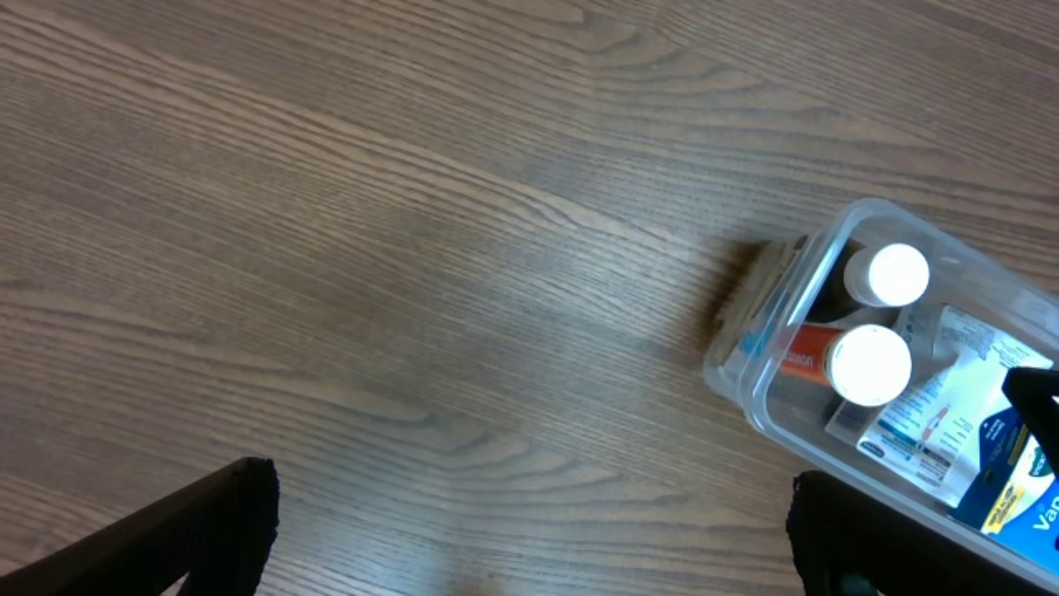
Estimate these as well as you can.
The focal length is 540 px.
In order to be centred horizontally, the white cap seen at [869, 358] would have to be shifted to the left.
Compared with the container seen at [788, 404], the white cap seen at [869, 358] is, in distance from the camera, closer.
